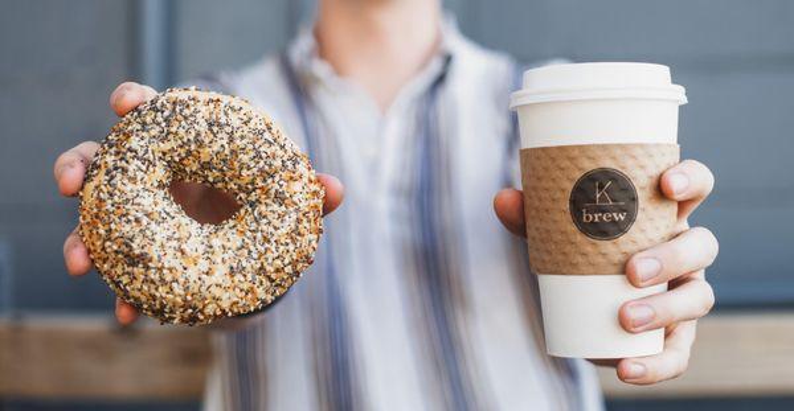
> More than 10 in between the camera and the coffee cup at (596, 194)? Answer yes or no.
Yes.
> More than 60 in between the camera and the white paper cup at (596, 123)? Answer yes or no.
No.
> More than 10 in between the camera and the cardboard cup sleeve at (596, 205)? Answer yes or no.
Yes.
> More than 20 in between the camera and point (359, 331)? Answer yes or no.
Yes.
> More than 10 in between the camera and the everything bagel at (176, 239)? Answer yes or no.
Yes.
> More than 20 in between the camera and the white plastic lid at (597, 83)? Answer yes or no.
Yes.
